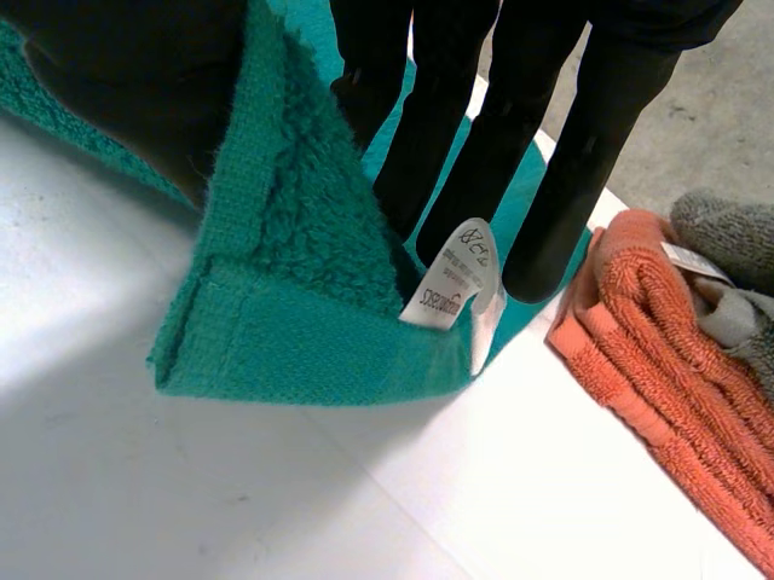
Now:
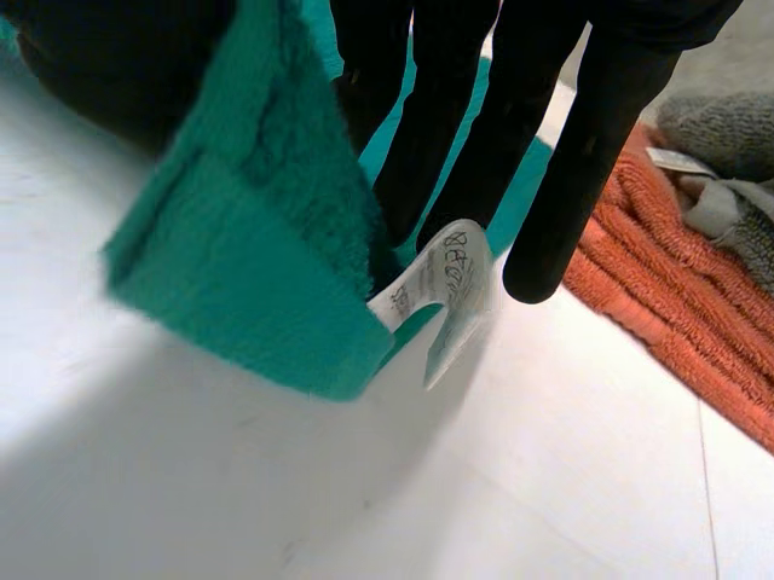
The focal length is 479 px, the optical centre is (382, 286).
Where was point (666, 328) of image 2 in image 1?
[671, 431]
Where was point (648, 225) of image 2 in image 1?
[662, 324]
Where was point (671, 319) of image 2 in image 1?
[677, 423]
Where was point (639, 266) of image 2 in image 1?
[648, 364]
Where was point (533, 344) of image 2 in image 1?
[537, 435]
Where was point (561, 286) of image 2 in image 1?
[568, 374]
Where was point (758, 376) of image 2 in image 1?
[761, 495]
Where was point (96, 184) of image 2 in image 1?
[112, 214]
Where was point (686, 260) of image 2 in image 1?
[697, 365]
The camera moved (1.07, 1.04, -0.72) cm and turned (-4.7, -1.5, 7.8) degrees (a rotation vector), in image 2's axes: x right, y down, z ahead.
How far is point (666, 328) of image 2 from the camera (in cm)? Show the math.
Same point in image 1: (671, 431)
Lens distortion: small
With the camera's turn undone = (671, 431) rotated by (4.7, 1.5, -7.8) degrees = (697, 350)
Disparity in x = 697 - 666 = 31 px
Pixels from centre = 697 - 382 = 315 px
Depth = (focal length * move right - pixels from centre * move ahead) / disparity = (479 * 1.07 - 315 * (-0.72)) / 31 = (512.53 - (-226.8)) / 31 = 739.33 / 31 = 23.8 cm
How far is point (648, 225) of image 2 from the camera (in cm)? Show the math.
Same point in image 1: (662, 324)
Lens distortion: small
With the camera's turn undone = (662, 324) rotated by (4.7, 1.5, -7.8) degrees = (679, 245)
Disparity in x = 679 - 648 = 31 px
Pixels from centre = 679 - 382 = 297 px
Depth = (focal length * move right - pixels from centre * move ahead) / disparity = (479 * 1.07 - 297 * (-0.72)) / 31 = (512.53 - (-213.84)) / 31 = 726.37 / 31 = 23.4 cm
